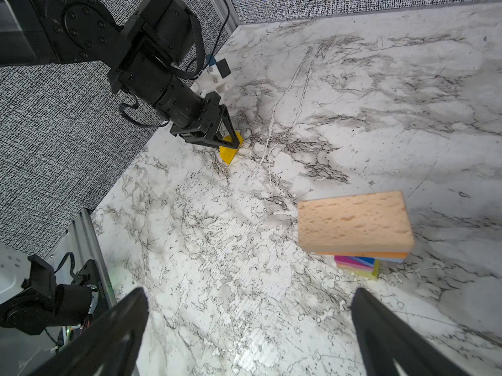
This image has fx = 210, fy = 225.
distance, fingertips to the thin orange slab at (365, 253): 8 centimetres
